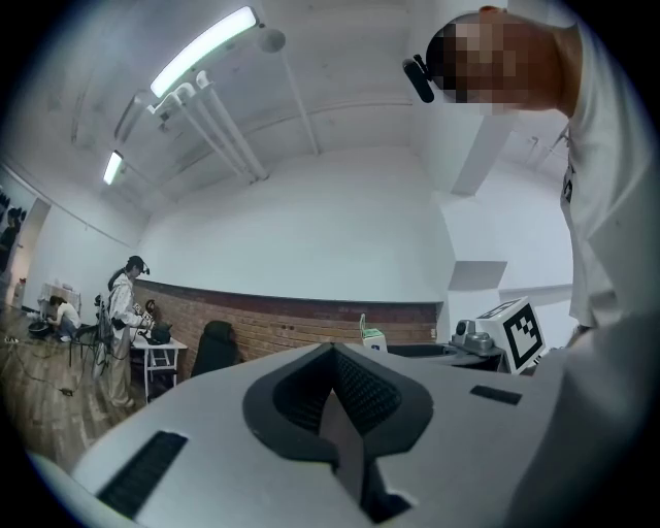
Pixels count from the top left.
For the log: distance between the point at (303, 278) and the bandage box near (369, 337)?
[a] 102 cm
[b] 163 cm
[a]

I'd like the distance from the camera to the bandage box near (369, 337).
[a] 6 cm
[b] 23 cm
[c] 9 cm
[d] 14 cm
[d]

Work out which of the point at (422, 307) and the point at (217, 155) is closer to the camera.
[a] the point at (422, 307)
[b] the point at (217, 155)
[a]

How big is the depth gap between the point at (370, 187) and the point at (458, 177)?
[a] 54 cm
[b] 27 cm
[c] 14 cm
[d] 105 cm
[a]

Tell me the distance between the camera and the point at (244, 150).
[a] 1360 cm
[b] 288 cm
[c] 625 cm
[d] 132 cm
[d]

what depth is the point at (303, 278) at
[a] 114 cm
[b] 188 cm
[a]

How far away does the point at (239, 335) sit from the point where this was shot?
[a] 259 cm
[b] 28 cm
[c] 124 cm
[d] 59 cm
[c]

